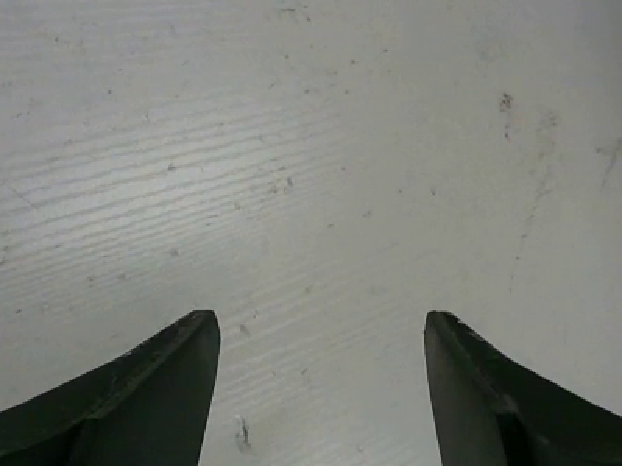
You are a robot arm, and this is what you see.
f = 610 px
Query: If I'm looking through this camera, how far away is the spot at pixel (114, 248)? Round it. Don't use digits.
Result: nineteen centimetres
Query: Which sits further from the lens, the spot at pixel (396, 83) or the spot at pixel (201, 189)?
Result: the spot at pixel (396, 83)
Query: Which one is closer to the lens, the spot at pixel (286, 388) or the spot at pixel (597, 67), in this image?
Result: the spot at pixel (286, 388)
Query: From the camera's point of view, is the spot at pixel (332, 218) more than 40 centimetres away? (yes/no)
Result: no
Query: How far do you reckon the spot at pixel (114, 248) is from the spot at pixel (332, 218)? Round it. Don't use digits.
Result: eight centimetres
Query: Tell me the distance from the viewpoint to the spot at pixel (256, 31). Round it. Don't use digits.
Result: twenty-four centimetres
